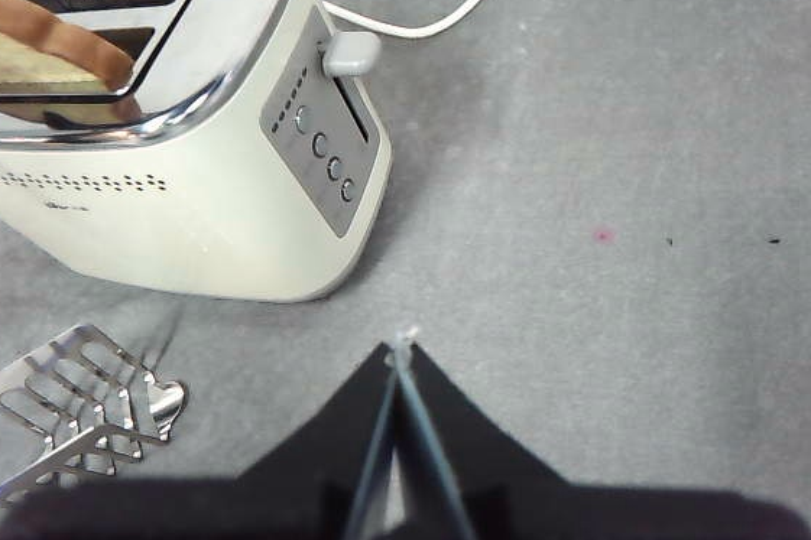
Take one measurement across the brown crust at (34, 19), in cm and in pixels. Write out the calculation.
Real span ≈ 1.8 cm
Endpoints: (25, 43), (40, 5)
Span in pixels = sqrt((40 - 25)^2 + (43 - 5)^2) = 41 px
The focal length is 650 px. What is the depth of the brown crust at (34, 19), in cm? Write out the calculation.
Depth = focal length * real span / span in pixels = 650 * 1.8 / 41 = 28.5 cm
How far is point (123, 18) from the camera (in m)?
0.333
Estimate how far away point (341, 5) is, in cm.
58.8
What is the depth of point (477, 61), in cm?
50.0
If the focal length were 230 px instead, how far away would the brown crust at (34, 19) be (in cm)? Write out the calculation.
Depth = focal length * real span / span in pixels = 230 * 1.8 / 41 = 10.1 cm
